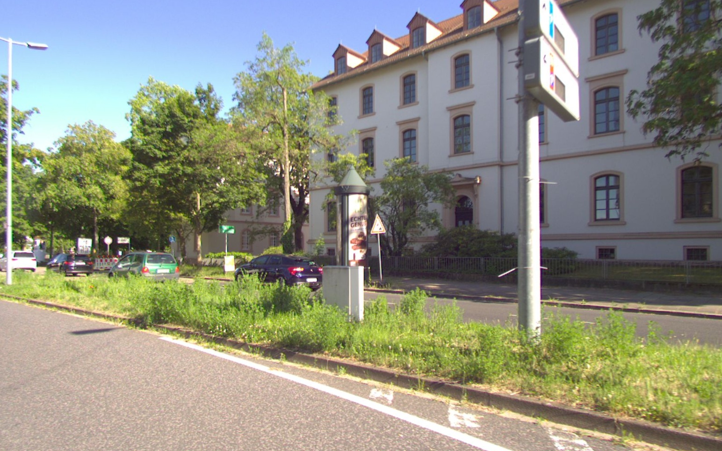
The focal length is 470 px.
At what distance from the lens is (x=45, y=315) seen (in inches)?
407

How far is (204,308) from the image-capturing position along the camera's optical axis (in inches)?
343

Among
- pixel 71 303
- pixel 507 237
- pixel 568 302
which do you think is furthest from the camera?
pixel 507 237

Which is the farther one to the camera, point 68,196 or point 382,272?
point 68,196

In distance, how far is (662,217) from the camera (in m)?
21.6

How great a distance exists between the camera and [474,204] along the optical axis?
88.0 ft

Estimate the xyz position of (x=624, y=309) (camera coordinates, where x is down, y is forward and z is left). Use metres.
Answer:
(0.85, 4.92, -2.70)

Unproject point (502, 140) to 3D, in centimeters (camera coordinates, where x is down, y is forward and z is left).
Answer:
(-456, 2658, -785)

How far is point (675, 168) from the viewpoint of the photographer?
70.2 feet

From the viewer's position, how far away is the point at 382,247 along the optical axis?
25475 mm

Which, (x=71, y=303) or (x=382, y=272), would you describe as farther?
(x=382, y=272)

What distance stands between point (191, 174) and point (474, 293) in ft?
62.8

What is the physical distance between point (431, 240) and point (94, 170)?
39.1 metres

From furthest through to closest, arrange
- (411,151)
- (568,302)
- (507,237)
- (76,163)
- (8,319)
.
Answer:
(76,163) > (411,151) > (507,237) > (568,302) > (8,319)

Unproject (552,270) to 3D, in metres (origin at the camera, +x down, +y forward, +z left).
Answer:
(1.86, 19.90, -8.00)

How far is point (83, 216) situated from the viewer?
165 ft

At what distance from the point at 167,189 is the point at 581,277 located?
79.2ft

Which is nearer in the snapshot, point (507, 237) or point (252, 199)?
point (507, 237)

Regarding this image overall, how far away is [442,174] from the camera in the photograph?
2830 cm

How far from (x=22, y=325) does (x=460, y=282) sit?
17.3m

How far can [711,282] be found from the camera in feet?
53.2

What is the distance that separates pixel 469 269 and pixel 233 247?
31400mm

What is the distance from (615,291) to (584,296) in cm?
207
